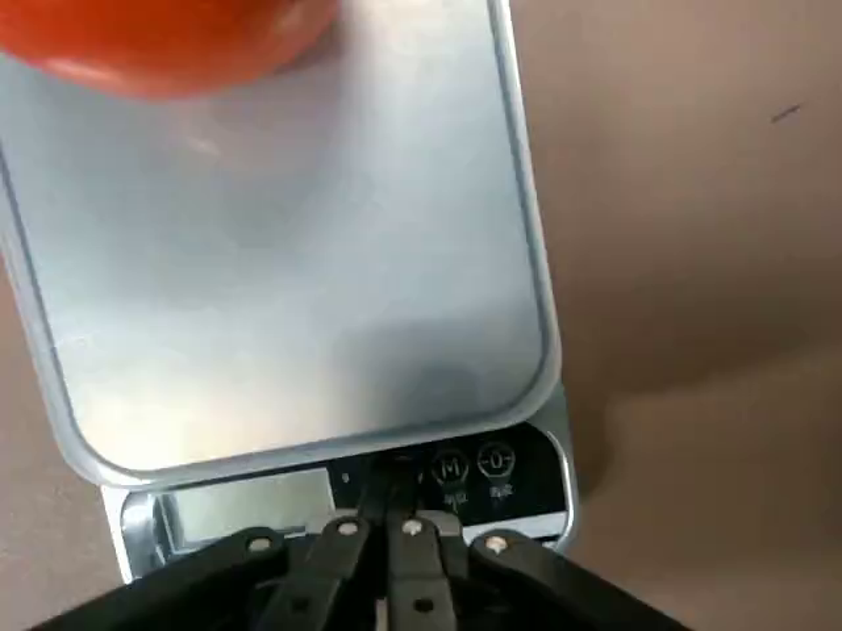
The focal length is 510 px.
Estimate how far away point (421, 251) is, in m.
0.139
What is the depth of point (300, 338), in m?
0.141
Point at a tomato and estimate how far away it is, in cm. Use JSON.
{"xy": [126, 46], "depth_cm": 9.0}
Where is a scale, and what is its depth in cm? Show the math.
Pixel: (282, 276)
Edges: (29, 339), (545, 261)
Span in pixels = √((545 - 29)² + (339 - 261)²) = 522 px
Physical span ≈ 14.4 cm
Depth = focal length · physical span / span in pixels = 510 · 14.4 / 522 = 14.1 cm
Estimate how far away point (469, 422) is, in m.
0.143
